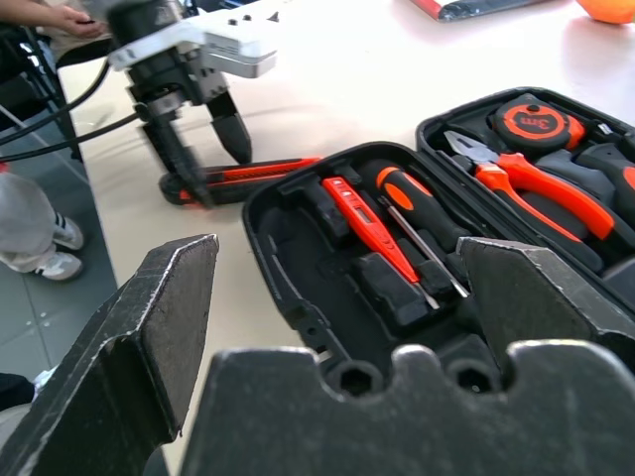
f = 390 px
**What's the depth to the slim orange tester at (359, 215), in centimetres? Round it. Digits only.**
25

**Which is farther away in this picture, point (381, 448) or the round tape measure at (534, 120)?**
round tape measure at (534, 120)

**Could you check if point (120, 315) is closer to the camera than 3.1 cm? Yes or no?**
No

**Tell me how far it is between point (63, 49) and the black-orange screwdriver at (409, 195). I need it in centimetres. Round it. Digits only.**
115

